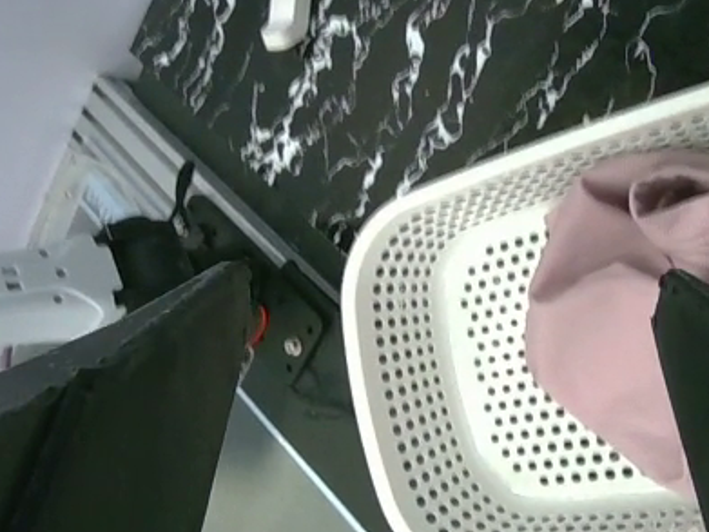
Input: Counting pixel columns from the left edge, does the white basket near column 506, row 498 come after the middle column?
Output: Yes.
Input: Turning the photo upside down by flipping it top to bottom, on which side would the white basket near column 506, row 498 appear, right or left?
Output: Right.
